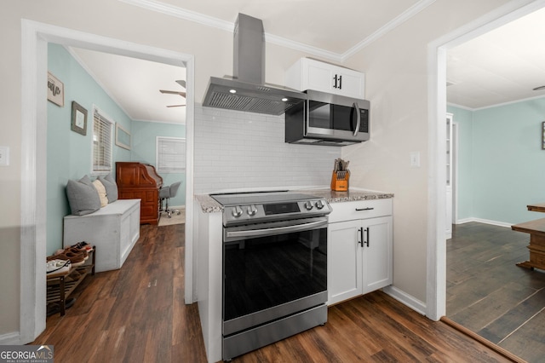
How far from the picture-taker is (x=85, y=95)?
3.31 meters

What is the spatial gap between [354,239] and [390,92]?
145cm

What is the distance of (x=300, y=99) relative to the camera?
2002 mm

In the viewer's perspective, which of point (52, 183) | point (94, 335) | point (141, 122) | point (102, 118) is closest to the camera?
point (94, 335)

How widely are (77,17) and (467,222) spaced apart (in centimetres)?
705

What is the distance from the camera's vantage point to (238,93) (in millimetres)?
1816

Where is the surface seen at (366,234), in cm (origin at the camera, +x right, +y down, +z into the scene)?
(82, 47, 198)

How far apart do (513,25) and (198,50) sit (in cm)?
309

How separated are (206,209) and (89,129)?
11.1 ft

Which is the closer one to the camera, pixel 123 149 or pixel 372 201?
pixel 372 201

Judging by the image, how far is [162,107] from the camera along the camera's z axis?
17.7 feet

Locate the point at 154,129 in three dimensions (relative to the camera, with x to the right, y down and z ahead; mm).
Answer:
(-3525, -1565, 6762)

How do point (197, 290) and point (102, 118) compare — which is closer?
point (197, 290)

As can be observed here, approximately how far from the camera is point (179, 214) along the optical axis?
6.33m

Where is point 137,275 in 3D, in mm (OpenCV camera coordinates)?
(-1536, 1071, 2574)

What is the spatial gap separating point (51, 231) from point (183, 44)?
229cm

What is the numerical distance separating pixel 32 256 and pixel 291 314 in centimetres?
184

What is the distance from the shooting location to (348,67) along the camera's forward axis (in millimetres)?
2693

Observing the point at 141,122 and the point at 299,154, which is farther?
the point at 141,122

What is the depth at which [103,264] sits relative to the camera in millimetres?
2656

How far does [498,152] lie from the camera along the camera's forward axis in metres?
4.78

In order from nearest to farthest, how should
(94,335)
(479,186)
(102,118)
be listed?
1. (94,335)
2. (102,118)
3. (479,186)

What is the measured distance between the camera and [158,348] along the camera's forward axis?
149cm
